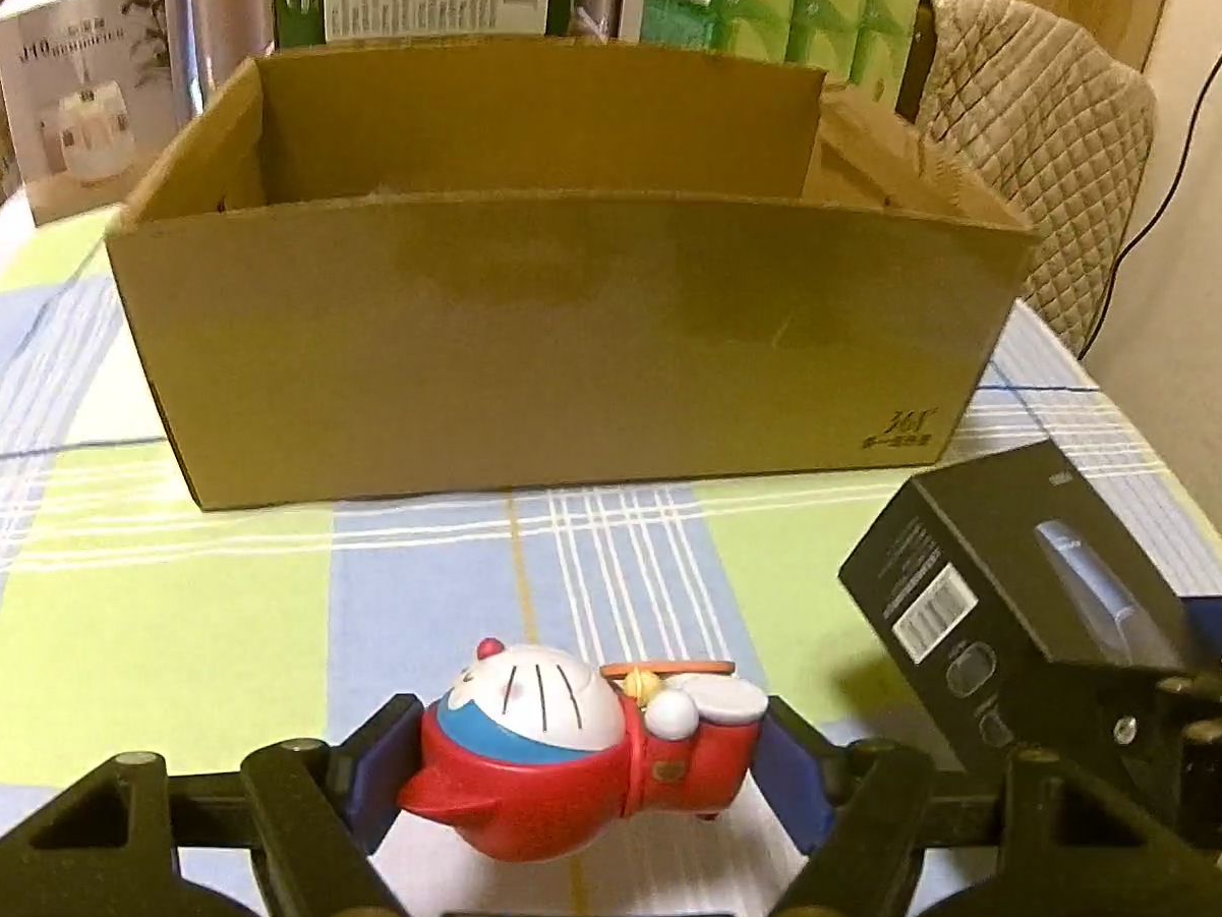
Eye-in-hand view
- Which one could be packed into the other's tight-fitting case, the brown cardboard box located at 499,260 or the red-and-white round cartoon toy?
1) the brown cardboard box
2) the red-and-white round cartoon toy
- 2
- Suppose the robot's fingers can barely span the red-and-white round cartoon toy. Would they span the brown cardboard box located at 499,260?
1) yes
2) no
- 2
